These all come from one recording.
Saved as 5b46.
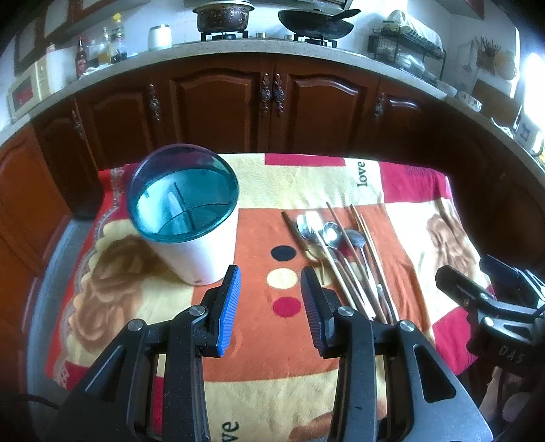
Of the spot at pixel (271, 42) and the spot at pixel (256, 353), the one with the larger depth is the spot at pixel (271, 42).
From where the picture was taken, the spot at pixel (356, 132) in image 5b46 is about 74 centimeters away.
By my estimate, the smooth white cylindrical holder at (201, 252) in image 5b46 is 19 centimeters from the camera.
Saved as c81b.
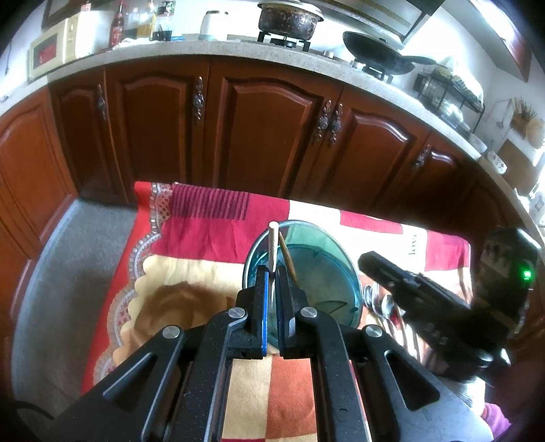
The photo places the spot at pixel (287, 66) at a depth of 47 centimeters.
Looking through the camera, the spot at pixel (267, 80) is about 51 centimeters away.
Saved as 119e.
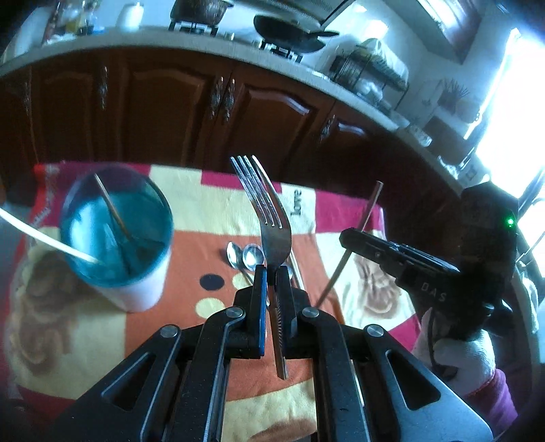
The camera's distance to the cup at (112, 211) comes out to 18 centimeters.
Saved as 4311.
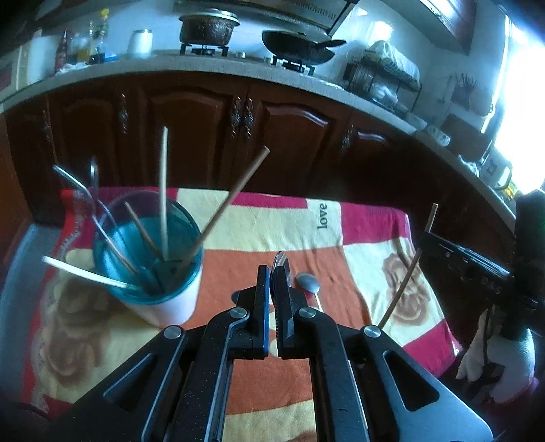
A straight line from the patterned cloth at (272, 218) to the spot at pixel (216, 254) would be 13 centimeters long.
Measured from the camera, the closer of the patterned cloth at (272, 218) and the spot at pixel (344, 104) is the patterned cloth at (272, 218).
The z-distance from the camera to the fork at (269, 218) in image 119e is 12 centimeters.
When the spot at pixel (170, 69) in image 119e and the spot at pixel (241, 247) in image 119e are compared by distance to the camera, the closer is the spot at pixel (241, 247) in image 119e.
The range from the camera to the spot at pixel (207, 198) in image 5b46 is 24 centimeters.
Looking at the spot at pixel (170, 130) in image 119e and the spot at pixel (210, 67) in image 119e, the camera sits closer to the spot at pixel (210, 67) in image 119e.
